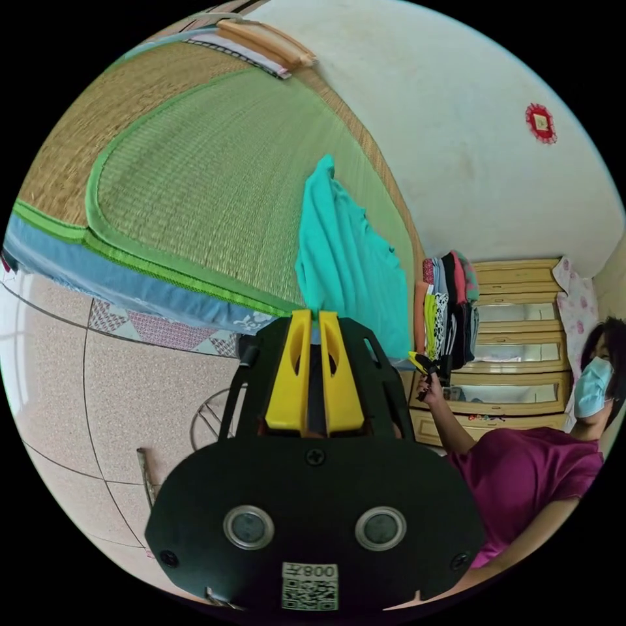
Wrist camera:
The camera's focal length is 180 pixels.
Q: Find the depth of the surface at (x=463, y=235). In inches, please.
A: 64.0 in
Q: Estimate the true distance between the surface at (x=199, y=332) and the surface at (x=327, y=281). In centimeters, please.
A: 86.5 cm
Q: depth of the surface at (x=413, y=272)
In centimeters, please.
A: 138.1 cm
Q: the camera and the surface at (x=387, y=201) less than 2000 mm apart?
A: Yes
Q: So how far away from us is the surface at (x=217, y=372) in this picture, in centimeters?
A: 100.5 cm
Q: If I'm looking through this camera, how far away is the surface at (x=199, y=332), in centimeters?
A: 92.2 cm
